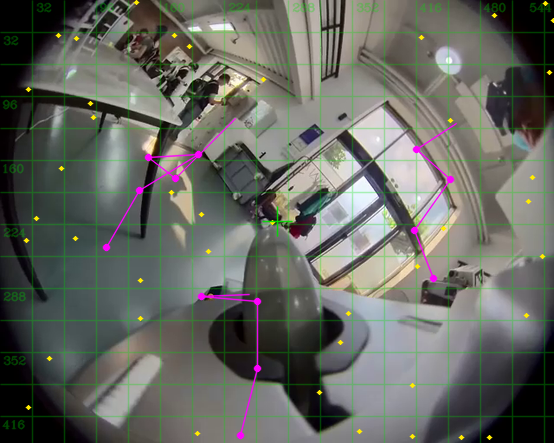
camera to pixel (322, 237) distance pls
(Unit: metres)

2.72 m

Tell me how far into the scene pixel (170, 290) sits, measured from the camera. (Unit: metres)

0.55 m

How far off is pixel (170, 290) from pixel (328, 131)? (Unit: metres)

3.15 m

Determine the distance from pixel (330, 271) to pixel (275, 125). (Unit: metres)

3.40 m

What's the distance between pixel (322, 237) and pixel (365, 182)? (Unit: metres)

1.53 m

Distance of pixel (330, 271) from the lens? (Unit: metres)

2.72 m

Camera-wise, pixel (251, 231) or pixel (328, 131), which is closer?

pixel (251, 231)

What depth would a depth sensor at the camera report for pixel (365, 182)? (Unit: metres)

2.48 m

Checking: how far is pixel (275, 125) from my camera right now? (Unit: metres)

2.40 m

